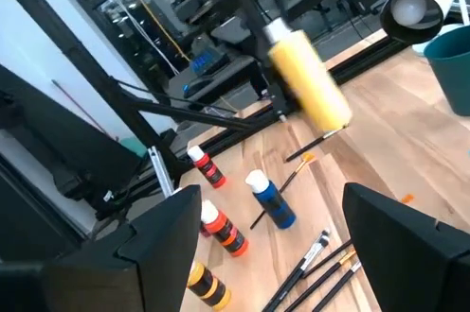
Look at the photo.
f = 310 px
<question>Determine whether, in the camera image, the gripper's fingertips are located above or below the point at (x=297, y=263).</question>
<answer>above</answer>
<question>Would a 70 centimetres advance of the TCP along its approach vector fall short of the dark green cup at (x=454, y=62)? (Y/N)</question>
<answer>N</answer>
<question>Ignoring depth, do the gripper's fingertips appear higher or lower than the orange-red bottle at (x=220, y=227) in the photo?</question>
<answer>higher</answer>
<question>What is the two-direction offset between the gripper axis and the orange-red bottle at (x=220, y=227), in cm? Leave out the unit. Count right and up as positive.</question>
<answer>-5.2, -21.8</answer>
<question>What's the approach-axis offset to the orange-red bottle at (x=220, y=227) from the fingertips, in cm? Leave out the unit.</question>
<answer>27.6</answer>
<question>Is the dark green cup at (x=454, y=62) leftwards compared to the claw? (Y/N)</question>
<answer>N</answer>
